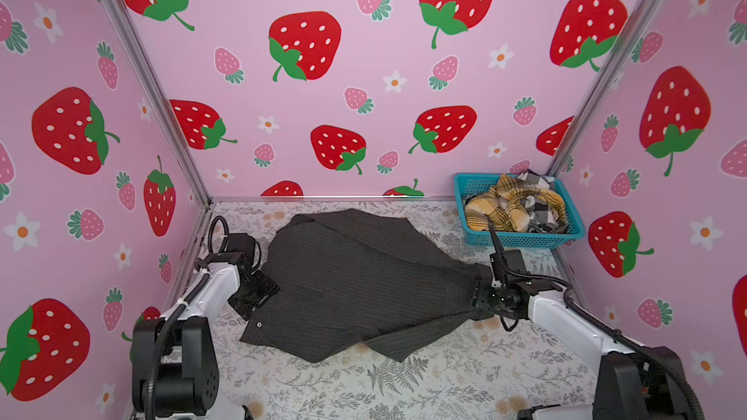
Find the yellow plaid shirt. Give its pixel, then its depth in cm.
(502, 207), 108.1 cm
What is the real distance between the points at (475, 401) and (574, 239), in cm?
60.2
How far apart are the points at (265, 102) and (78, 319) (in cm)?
68.8
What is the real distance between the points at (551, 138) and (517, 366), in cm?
68.8
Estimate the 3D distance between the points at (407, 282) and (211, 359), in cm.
62.5
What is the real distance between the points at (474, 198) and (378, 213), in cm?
31.3
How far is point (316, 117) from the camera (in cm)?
104.0
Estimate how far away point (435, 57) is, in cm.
90.0
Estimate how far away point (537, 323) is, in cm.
61.3
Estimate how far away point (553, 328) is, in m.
0.577
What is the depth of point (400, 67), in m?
0.926
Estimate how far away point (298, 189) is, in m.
1.241
